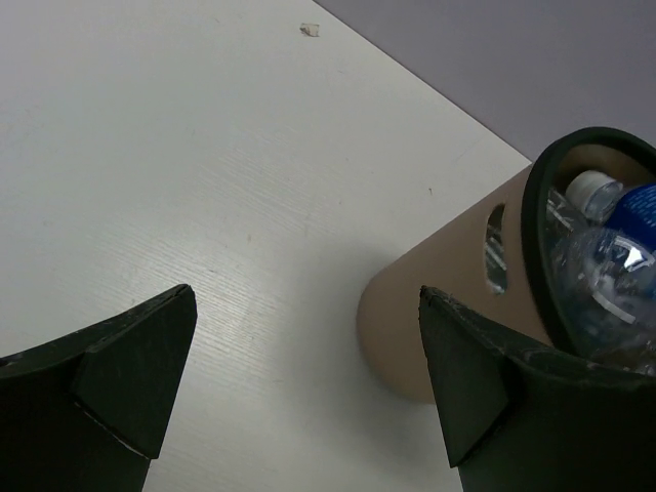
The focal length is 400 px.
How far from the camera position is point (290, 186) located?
449 millimetres

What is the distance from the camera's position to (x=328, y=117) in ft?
1.635

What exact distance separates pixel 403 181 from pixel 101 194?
345 millimetres

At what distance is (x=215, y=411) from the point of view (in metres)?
0.354

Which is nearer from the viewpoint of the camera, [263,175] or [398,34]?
[263,175]

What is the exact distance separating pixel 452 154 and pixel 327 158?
8.05 inches

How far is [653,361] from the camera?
0.237 metres

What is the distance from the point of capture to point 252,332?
0.387 metres

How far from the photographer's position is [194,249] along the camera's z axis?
1.267 feet

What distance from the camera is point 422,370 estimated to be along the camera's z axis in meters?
0.340

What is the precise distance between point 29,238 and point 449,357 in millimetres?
359

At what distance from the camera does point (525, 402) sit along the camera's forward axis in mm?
72

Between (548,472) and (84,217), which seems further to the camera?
(84,217)

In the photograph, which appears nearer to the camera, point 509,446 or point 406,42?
point 509,446

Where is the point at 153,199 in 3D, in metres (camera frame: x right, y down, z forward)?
(-0.160, -0.048, 0.384)

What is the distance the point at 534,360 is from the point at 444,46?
0.560 m

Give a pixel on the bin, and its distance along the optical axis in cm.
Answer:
(439, 258), 30.7 cm

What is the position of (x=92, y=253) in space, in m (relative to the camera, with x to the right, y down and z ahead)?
(-0.199, 0.003, 0.349)

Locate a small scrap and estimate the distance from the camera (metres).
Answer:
(309, 29), 0.528 metres
